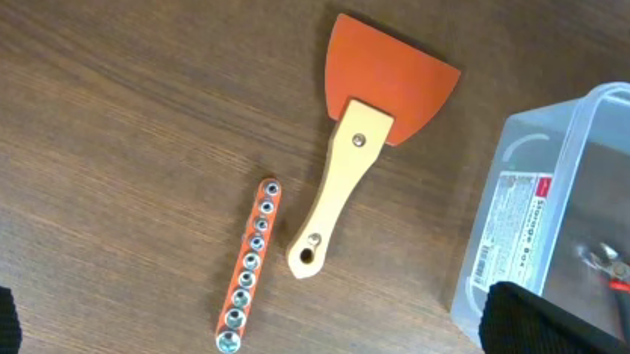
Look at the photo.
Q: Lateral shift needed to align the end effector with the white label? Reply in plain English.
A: That's 163mm right.
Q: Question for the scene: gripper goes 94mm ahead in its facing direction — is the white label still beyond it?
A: yes
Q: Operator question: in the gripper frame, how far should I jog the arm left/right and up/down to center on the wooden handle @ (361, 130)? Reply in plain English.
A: Go 76mm right and 76mm down.
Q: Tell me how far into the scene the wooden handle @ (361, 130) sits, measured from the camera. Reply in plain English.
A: Depth: 345mm.
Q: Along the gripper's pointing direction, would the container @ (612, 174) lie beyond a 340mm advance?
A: no
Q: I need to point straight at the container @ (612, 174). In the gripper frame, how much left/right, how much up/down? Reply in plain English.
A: It's 274mm right and 117mm down.
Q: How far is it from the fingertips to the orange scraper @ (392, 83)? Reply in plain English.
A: Around 282mm, I'd say.
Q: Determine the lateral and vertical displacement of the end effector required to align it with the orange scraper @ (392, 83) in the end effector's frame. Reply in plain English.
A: The gripper should go 98mm right and 48mm down.
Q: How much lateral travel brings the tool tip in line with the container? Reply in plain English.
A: It's 274mm right.
